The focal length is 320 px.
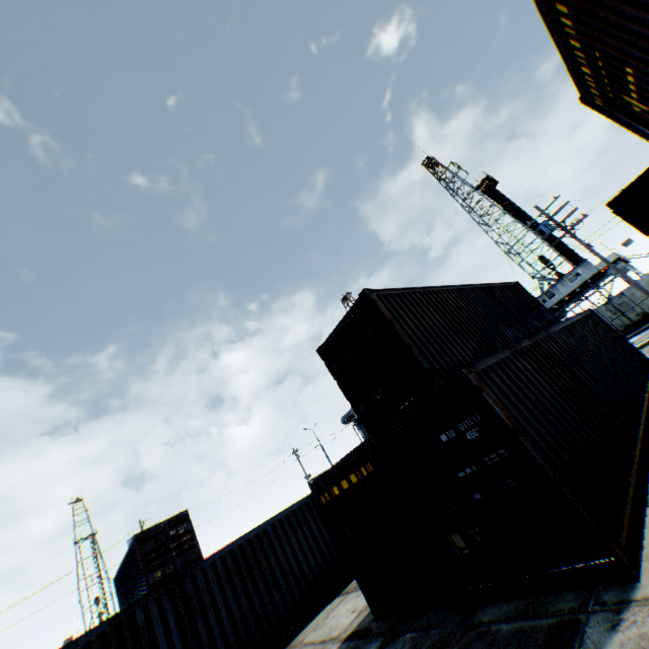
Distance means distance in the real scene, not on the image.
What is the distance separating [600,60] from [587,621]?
7.09 m

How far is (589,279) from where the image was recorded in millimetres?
35344

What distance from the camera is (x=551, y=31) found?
4.64 meters

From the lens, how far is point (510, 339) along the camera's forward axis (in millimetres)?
10859

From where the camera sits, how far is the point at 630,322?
30.0 meters

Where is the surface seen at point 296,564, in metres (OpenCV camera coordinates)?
(-0.90, 7.72, 10.45)

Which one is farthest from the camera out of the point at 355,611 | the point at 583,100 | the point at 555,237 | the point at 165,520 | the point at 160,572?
the point at 555,237

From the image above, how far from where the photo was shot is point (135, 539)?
15.8 metres

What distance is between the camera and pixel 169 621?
824 cm

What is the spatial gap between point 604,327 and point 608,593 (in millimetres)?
11890

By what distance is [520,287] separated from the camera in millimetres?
16141

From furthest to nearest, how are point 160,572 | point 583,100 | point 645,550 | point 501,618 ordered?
point 160,572, point 583,100, point 501,618, point 645,550

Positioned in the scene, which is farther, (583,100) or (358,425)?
(358,425)

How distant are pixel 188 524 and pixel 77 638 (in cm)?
1060

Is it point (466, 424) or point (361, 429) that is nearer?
point (466, 424)

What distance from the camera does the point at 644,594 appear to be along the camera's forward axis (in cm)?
346

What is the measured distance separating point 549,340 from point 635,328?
31473 millimetres

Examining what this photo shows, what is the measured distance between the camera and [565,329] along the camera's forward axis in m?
9.49

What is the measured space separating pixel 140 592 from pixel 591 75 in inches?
986

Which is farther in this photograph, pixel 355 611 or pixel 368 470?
pixel 355 611

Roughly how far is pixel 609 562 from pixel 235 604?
9.30 m

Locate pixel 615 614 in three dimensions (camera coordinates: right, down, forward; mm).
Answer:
(3106, 3095, 3469)

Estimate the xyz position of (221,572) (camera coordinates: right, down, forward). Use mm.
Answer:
(-2976, 7169, 9383)
